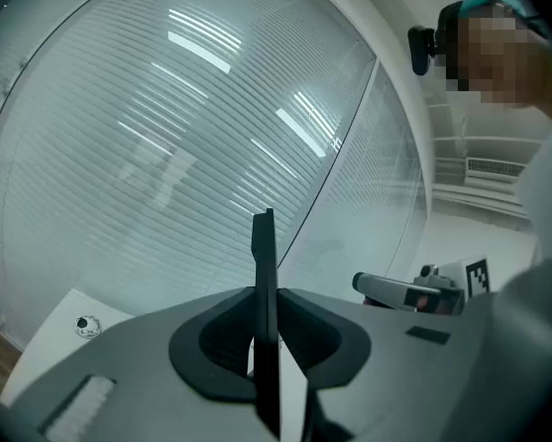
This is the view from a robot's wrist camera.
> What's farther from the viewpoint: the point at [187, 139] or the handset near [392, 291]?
The point at [187, 139] is further.
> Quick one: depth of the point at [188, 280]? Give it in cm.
36.0 centimeters or so.
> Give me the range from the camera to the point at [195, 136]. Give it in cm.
I'd say 28.9 centimeters.
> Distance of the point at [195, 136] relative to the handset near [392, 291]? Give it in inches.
That's roughly 17.5 inches.
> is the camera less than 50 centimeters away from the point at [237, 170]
Yes.
